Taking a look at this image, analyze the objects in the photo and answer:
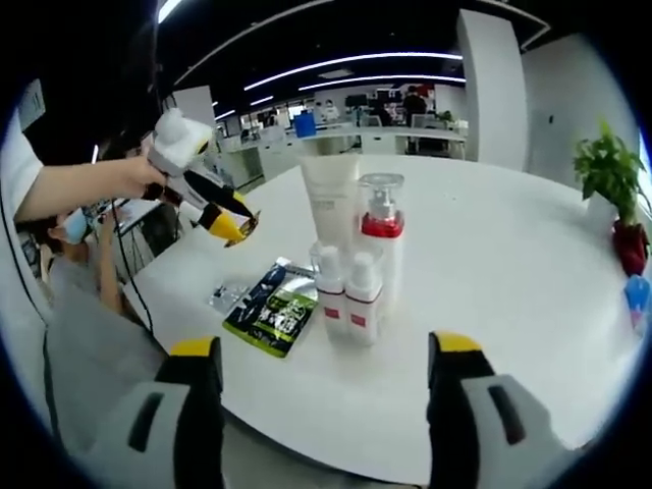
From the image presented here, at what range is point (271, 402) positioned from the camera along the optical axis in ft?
0.56

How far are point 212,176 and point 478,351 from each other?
36.4 centimetres

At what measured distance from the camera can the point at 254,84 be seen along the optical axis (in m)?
3.99

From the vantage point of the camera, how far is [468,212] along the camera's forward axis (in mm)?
429

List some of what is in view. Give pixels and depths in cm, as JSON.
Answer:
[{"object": "pump bottle", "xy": [382, 229], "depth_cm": 18.3}, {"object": "white tube", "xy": [331, 200], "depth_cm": 19.9}, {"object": "sachet", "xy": [273, 311], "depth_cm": 27.5}]

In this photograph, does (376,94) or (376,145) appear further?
(376,94)

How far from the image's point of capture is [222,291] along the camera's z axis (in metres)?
0.33

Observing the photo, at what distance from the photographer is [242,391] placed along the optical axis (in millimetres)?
181

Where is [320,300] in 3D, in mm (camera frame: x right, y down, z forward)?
(-4, 55, 202)

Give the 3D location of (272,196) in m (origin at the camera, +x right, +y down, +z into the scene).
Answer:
(-0.175, -0.159, 0.694)

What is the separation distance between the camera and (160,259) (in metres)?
0.46

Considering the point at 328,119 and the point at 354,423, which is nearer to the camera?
the point at 354,423

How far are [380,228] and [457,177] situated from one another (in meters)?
0.68

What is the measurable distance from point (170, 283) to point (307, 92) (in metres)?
5.78

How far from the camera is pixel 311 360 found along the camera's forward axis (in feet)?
0.70

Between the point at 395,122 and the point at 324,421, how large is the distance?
4432 mm

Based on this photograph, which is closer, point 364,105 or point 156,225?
point 156,225

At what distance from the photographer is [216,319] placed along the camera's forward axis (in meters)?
0.28
